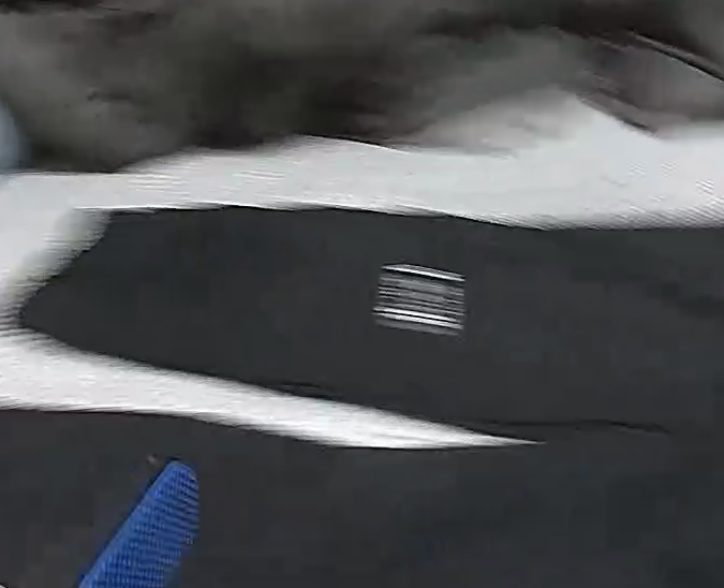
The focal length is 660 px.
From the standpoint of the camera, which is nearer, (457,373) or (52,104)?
(457,373)

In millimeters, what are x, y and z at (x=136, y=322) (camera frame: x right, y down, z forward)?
(-136, 17, 381)

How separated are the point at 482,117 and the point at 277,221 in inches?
13.02

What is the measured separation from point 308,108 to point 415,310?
363mm

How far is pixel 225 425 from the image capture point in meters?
0.305

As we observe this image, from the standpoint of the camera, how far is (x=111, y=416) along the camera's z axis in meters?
0.310

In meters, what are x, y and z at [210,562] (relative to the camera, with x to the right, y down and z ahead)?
(-0.060, 0.100, 0.231)

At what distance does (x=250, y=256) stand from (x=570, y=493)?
26.5 cm

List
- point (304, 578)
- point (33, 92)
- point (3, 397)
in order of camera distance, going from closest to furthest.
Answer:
point (304, 578)
point (3, 397)
point (33, 92)

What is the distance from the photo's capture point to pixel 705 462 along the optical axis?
0.253 metres

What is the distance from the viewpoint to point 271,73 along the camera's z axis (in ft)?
2.089

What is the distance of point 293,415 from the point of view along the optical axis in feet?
1.017

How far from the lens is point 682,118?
73.9 centimetres

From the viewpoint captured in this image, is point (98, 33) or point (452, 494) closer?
point (452, 494)

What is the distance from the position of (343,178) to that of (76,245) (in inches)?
9.91

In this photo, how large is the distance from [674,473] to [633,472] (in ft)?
0.061

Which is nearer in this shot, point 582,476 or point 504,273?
point 582,476

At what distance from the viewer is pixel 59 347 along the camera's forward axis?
0.364 m

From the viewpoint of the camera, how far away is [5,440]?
0.288m

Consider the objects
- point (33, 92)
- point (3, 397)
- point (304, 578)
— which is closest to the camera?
point (304, 578)

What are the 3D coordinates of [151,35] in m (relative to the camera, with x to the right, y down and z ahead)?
(-0.225, -0.261, 0.624)

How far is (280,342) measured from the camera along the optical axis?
35.6 centimetres

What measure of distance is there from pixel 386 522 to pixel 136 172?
0.501 m
